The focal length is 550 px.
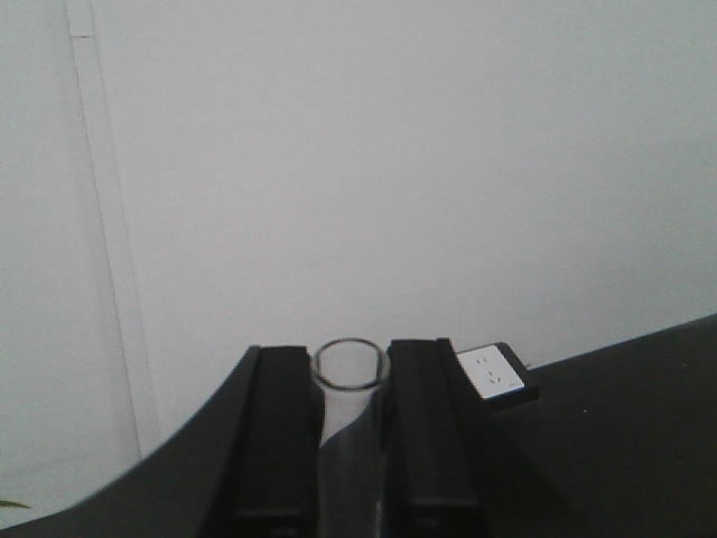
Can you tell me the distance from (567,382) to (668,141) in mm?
497

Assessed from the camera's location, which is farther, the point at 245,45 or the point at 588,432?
the point at 588,432

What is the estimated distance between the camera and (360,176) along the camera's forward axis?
0.792 m

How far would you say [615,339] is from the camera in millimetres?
1070

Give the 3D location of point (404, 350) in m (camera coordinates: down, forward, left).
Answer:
(0.022, 0.115, -0.012)

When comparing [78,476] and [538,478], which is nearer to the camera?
[538,478]

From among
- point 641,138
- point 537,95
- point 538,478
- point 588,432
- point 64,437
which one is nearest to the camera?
point 538,478

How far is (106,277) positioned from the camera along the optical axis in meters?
0.669

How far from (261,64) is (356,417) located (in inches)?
26.35

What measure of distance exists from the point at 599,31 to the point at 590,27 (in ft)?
0.077

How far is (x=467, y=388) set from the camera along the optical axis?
0.333 feet

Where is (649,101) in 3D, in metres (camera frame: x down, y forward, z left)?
(-0.257, 1.007, -0.544)

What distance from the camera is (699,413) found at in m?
0.809

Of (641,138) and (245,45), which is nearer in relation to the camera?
(245,45)

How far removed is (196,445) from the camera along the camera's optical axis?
83 mm

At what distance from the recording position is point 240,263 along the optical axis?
0.737 metres

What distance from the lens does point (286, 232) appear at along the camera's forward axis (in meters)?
0.758

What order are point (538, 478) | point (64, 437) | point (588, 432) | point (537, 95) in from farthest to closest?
point (537, 95) → point (588, 432) → point (64, 437) → point (538, 478)

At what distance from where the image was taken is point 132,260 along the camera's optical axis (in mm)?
678

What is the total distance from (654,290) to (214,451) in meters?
1.192

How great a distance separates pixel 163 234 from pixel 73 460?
299 mm

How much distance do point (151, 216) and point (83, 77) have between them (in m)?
0.173

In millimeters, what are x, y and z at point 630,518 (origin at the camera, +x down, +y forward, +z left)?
(300, 606, -308)
